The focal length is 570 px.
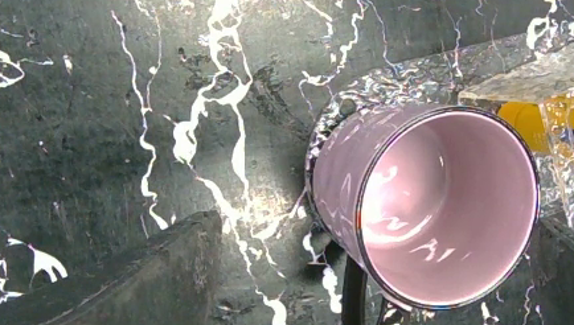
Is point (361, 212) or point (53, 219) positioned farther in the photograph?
point (53, 219)

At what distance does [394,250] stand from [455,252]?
0.04 metres

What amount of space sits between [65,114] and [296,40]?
4.62 inches

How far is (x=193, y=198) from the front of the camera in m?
0.31

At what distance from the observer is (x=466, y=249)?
0.28m

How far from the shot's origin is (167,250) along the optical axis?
0.12 metres

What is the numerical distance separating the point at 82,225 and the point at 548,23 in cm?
28.6

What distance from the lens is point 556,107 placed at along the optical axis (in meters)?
0.25

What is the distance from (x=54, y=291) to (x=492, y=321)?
31.7 centimetres

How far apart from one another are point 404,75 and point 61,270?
0.20 metres

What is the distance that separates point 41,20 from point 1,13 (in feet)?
0.05

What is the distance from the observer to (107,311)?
9.6 centimetres

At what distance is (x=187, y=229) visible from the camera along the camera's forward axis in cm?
13.4

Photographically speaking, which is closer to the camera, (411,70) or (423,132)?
(423,132)

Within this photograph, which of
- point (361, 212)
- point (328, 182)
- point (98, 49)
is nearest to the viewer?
point (361, 212)

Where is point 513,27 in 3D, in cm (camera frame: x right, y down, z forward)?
(13.7, -8.2, 32.8)

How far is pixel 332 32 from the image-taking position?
1.010 ft

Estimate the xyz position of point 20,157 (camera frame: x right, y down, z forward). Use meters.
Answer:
(-0.122, -0.002, 0.288)

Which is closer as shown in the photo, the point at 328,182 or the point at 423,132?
the point at 328,182

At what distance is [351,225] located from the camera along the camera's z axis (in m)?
0.23

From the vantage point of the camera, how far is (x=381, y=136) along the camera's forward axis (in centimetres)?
23.3

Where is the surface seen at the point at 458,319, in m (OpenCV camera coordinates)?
(0.108, 0.099, 0.349)

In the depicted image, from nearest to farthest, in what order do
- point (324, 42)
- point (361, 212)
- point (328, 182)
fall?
point (361, 212) → point (328, 182) → point (324, 42)
